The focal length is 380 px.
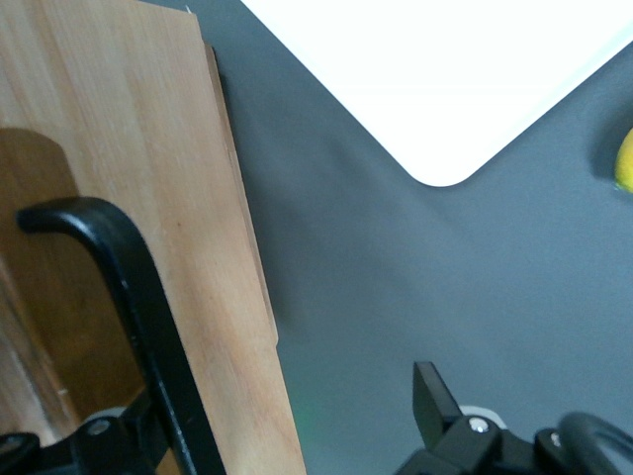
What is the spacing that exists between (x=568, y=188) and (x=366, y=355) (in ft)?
0.861

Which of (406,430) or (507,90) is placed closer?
(507,90)

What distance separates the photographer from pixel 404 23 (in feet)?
0.962

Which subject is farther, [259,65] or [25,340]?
[259,65]

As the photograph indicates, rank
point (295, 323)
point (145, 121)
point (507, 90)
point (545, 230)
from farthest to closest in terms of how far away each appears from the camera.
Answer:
point (295, 323) → point (545, 230) → point (507, 90) → point (145, 121)

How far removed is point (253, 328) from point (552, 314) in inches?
10.83

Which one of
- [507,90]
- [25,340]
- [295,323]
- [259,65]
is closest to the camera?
[25,340]

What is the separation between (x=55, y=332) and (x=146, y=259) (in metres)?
0.039

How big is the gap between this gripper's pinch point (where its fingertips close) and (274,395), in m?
0.090

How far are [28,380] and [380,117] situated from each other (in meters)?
0.292

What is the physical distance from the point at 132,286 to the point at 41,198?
4.4 centimetres

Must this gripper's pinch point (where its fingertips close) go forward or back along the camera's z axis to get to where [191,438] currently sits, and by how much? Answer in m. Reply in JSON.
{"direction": "back", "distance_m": 0.038}

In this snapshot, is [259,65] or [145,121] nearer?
[145,121]

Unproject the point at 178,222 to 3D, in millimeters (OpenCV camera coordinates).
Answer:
(-64, -7, 170)

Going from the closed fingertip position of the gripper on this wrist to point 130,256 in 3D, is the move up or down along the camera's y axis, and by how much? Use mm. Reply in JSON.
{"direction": "up", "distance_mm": 48}

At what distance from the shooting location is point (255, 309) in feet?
0.728

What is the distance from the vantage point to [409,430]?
1.486ft

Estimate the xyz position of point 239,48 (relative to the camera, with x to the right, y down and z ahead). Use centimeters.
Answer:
(-7.5, -17.5, 35.1)

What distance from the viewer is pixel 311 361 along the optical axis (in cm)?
46.9

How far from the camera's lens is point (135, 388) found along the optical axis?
0.457ft

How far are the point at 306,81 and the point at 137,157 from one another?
0.742ft

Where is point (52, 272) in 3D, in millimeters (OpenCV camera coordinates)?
(-83, 11, 117)

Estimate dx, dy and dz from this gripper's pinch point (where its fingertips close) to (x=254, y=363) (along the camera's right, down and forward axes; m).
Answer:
(-0.028, 0.018, 0.060)

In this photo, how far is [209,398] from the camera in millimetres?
176

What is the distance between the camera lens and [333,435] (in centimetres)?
50.6

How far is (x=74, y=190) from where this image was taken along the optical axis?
0.410ft

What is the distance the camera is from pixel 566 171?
29.4cm
